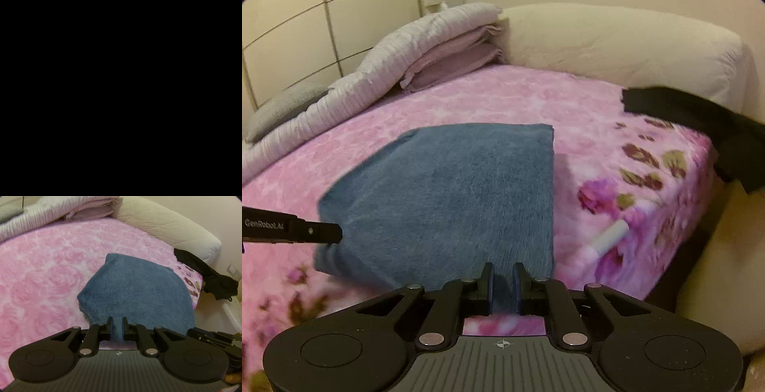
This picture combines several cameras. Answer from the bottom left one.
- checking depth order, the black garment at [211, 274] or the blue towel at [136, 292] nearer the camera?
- Should be the blue towel.
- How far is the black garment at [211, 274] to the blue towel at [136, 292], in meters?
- Close to 0.614 m.
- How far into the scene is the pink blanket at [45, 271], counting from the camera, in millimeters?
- About 280 mm from the camera.
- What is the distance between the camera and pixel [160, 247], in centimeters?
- Close to 58.7 cm.
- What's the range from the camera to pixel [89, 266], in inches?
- The camera is 13.3 in from pixel [89, 266].
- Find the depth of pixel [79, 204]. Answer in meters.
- Roughly 0.526 m.
